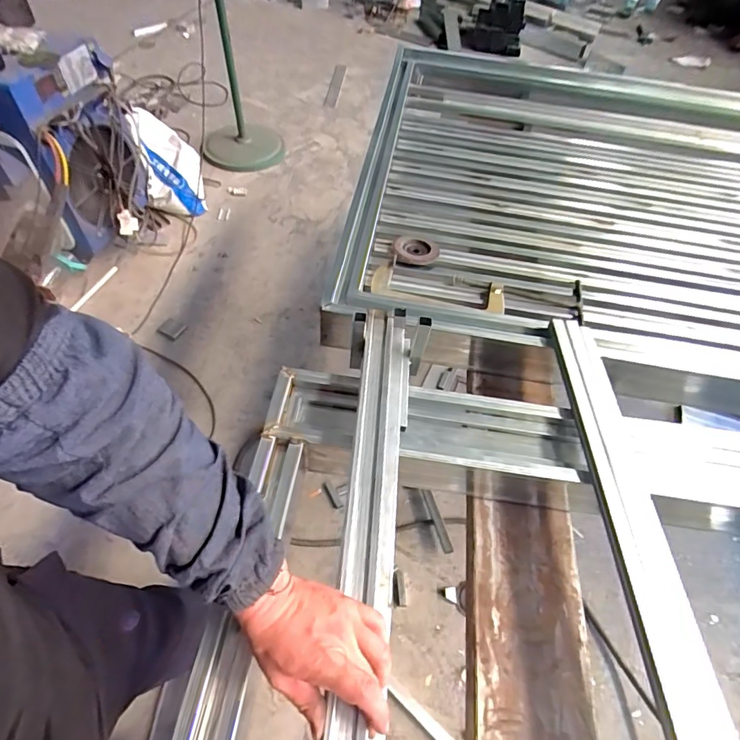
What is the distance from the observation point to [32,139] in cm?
137.1

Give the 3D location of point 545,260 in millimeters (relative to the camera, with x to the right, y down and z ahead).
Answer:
(360, -224, 953)

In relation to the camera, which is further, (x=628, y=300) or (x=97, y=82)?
(x=97, y=82)

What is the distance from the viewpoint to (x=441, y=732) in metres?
1.048

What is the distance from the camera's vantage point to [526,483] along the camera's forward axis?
2.139ft

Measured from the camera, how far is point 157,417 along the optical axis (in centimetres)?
36.3

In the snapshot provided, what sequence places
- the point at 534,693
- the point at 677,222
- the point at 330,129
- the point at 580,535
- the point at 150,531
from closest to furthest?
the point at 150,531 < the point at 534,693 < the point at 677,222 < the point at 580,535 < the point at 330,129

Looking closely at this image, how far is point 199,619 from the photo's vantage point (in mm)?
930

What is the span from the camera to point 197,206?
1.908m

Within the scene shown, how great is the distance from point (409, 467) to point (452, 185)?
696 millimetres

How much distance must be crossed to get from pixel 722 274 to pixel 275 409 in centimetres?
97.9

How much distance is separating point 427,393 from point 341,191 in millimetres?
1614

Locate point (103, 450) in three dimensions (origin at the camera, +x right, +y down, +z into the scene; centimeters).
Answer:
(-19.2, 5.8, 33.6)

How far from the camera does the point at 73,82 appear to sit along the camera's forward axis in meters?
1.478

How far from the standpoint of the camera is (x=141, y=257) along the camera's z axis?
72.12 inches

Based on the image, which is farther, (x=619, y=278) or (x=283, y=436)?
(x=619, y=278)

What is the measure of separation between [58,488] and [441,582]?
3.599 feet

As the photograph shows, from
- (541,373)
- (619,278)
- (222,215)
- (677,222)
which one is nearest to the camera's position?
(541,373)

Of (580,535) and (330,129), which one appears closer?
(580,535)

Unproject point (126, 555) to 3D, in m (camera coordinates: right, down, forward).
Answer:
(-0.658, 0.501, 1.257)

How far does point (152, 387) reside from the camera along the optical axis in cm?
35.8

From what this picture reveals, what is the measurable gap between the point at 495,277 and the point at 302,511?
33.03 inches

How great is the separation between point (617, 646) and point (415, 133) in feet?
4.514
